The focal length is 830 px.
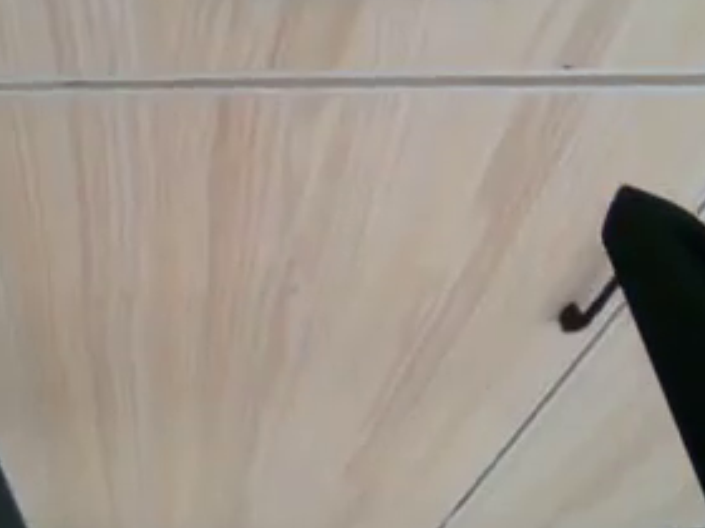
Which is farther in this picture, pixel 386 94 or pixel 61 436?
pixel 61 436

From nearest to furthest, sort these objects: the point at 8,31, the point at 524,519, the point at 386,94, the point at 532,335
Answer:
the point at 8,31 < the point at 386,94 < the point at 532,335 < the point at 524,519

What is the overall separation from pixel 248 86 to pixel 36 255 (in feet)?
0.511

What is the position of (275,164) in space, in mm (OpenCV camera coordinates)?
(-36, -46, 382)

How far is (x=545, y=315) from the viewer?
56.3 centimetres

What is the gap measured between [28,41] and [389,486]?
637 millimetres

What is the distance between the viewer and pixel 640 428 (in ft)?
2.596

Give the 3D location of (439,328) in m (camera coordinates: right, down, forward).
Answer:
(0.055, 0.042, 0.552)

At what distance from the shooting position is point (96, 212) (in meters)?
0.388

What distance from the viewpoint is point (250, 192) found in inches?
15.58

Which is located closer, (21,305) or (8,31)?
(8,31)

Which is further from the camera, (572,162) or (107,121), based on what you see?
(572,162)

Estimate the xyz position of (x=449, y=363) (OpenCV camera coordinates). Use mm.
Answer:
(67, 71, 601)

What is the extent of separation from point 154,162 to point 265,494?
51.3 cm

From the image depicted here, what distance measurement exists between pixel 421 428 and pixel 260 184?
373 mm

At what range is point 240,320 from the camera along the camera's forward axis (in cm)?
49.9

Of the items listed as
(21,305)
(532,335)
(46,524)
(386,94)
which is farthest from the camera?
(46,524)

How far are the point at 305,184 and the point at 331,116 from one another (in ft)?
0.149

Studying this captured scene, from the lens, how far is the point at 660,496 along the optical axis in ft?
3.272

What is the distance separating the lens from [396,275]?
487 millimetres

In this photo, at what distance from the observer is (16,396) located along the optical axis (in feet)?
1.785

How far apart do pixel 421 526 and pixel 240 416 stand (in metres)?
0.430

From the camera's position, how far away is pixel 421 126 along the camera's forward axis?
0.381 metres
